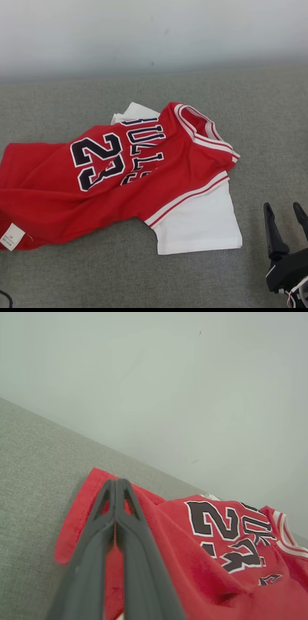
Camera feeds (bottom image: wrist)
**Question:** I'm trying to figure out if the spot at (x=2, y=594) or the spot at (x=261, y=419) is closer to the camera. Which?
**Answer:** Closer: the spot at (x=2, y=594)

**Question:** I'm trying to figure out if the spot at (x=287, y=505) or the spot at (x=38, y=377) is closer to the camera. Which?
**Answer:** Closer: the spot at (x=38, y=377)

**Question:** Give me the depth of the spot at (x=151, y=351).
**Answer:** Estimated at 422 millimetres.

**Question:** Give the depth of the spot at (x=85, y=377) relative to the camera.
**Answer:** About 424 millimetres.

